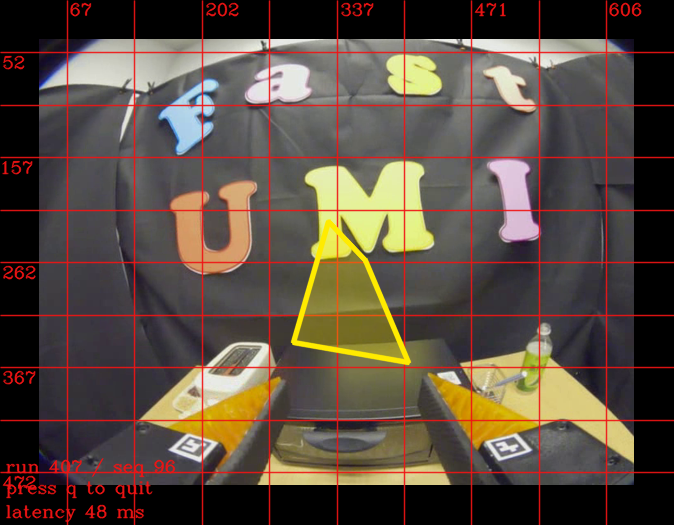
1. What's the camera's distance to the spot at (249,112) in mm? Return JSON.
{"value_mm": 770}
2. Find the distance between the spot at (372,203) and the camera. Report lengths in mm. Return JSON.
{"value_mm": 741}
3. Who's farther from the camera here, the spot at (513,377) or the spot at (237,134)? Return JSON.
{"value": "spot at (237,134)"}
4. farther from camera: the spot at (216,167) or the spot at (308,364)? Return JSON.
{"value": "spot at (216,167)"}
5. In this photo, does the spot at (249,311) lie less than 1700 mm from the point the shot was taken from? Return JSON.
{"value": true}
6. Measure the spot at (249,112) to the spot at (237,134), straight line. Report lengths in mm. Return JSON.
{"value_mm": 113}
